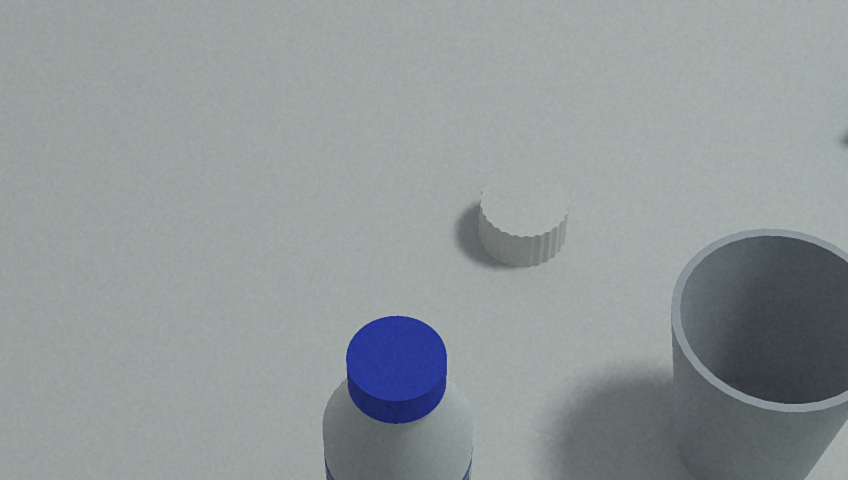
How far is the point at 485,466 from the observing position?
2.119 ft

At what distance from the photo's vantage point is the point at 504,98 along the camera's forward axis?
75.2 cm

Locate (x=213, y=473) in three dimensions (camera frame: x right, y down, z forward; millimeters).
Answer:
(-77, 85, 644)

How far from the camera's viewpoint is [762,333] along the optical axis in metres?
0.643

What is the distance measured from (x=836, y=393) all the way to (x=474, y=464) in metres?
0.132

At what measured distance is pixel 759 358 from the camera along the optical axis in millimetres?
652

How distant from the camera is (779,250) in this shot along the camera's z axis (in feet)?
2.008

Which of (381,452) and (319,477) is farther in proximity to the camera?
(319,477)

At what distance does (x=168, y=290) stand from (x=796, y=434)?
25.3 cm

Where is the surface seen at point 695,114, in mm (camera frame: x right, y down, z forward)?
(115, -53, 747)

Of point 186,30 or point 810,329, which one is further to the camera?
point 186,30

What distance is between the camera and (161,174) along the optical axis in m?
0.727

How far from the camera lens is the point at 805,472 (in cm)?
62.6

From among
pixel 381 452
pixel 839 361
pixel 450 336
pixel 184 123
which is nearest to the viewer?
pixel 381 452

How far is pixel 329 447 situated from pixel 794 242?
0.589ft

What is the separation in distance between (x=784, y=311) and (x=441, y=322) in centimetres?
13.3

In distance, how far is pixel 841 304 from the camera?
2.008 feet
